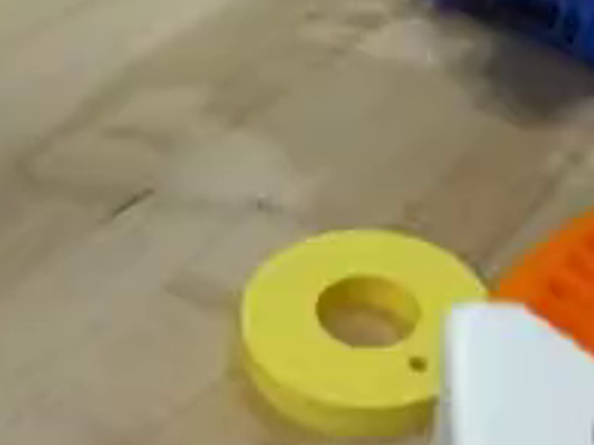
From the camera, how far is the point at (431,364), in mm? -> 367
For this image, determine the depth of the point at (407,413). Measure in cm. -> 35.8
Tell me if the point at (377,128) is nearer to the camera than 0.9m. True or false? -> true
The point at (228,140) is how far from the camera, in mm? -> 498
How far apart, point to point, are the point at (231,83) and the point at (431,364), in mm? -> 220
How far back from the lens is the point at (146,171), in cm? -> 48.3
